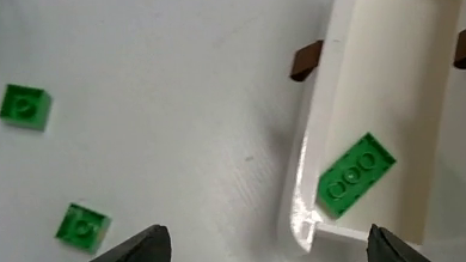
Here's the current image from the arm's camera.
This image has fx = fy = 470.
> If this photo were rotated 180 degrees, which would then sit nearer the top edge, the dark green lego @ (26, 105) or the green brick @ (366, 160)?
the green brick
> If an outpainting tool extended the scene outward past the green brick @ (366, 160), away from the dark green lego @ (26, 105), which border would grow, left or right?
right
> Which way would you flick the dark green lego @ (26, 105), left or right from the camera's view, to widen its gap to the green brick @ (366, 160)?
left
